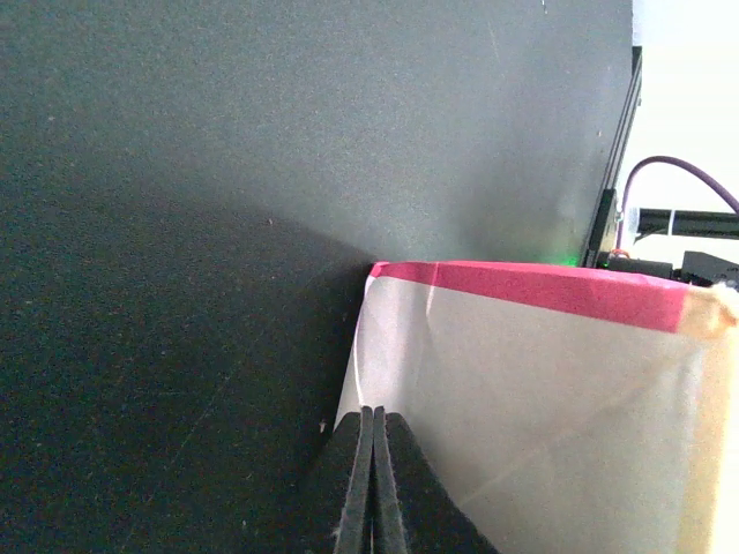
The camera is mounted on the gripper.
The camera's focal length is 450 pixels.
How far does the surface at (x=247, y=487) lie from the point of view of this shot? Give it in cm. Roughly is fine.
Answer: It's about 11 cm away.
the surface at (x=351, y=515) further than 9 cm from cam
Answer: No
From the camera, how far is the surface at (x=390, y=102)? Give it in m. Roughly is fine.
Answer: About 0.14 m.
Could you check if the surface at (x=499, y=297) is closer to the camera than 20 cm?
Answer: Yes
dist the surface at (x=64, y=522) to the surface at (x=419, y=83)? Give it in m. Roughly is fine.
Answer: Around 0.14 m, point to point.
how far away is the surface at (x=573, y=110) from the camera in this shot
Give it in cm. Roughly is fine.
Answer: The surface at (x=573, y=110) sits about 31 cm away.
